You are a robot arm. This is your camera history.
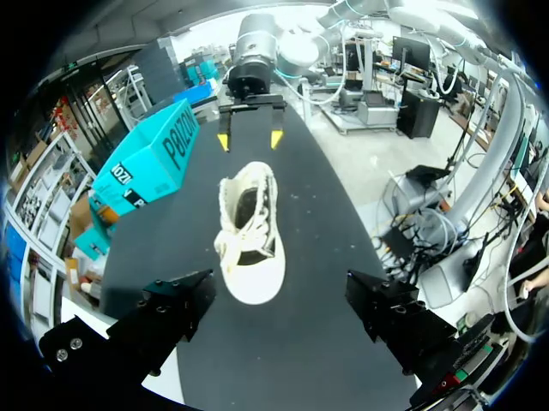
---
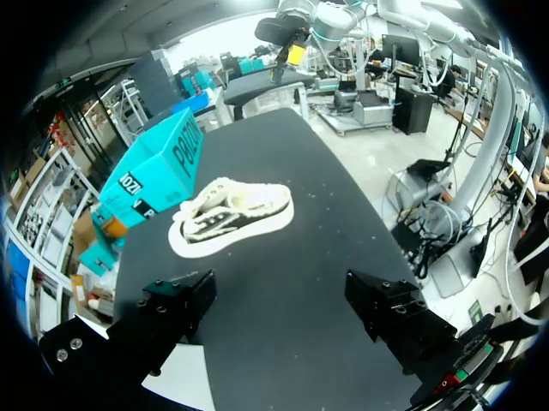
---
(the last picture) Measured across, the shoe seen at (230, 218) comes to 5 inches.
